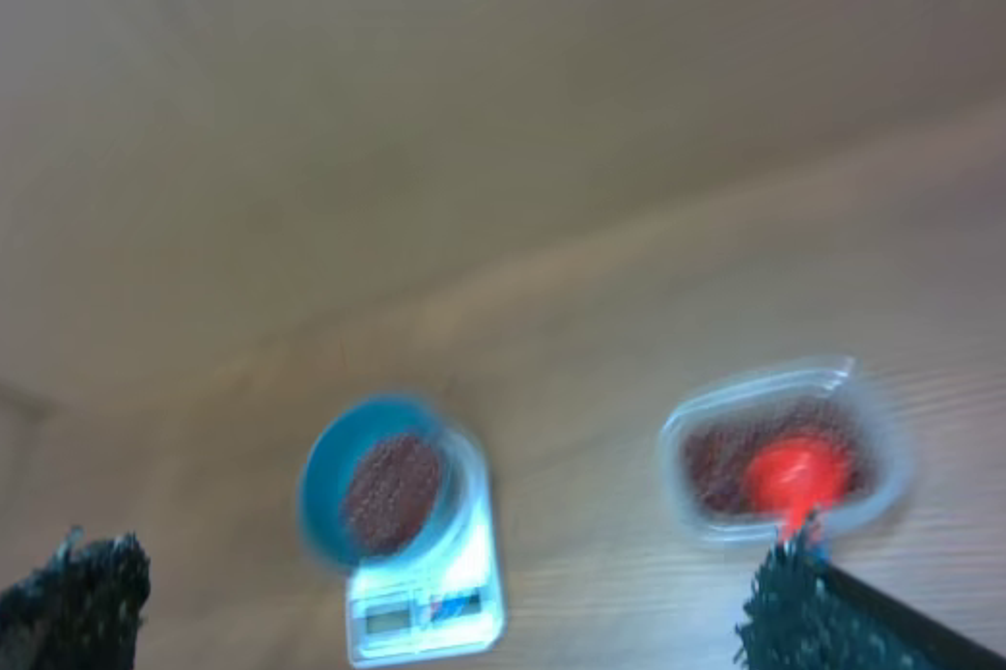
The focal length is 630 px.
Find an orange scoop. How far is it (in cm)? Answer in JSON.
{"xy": [798, 470], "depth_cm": 47.7}
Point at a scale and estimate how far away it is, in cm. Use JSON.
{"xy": [425, 601], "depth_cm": 59.8}
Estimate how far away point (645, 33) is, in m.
0.53
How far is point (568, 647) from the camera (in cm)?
53.8
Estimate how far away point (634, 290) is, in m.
0.67
